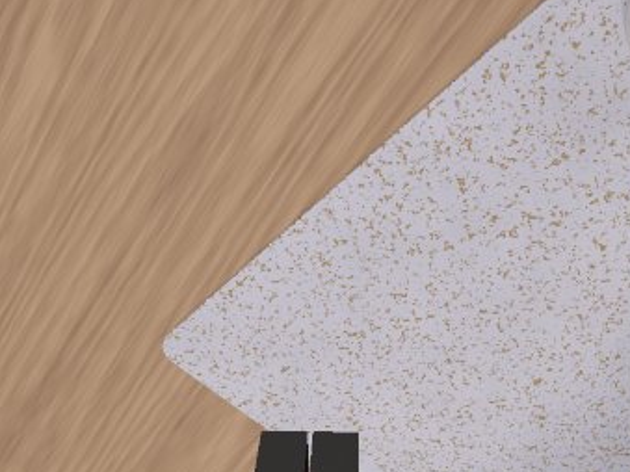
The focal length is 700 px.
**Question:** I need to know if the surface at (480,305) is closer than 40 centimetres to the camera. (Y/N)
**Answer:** Y

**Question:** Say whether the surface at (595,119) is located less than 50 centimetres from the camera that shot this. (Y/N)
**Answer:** Y

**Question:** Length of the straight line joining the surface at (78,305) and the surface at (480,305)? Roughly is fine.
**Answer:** around 16 centimetres

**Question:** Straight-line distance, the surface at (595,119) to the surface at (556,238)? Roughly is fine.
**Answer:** around 5 centimetres

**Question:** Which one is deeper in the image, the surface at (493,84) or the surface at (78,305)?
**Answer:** the surface at (78,305)

